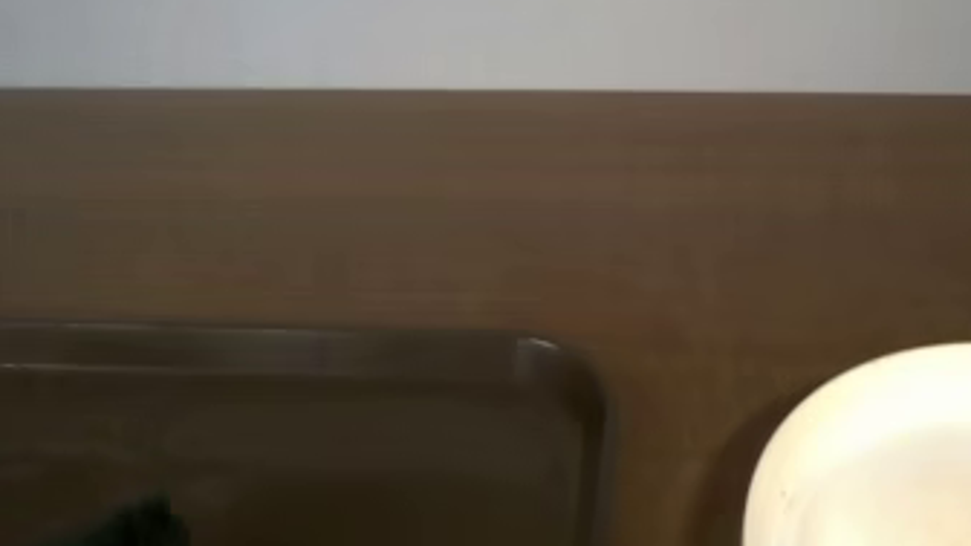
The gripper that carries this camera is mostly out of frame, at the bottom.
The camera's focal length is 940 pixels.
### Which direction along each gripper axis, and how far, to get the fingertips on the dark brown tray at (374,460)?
9.1 cm left; 15.5 cm down; 19.5 cm forward.

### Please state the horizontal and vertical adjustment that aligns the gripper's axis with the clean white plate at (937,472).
10.5 cm right; 14.4 cm down.

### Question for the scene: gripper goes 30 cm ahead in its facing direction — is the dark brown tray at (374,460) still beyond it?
No.

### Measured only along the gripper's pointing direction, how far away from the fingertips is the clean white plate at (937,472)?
Roughly 17.8 cm.

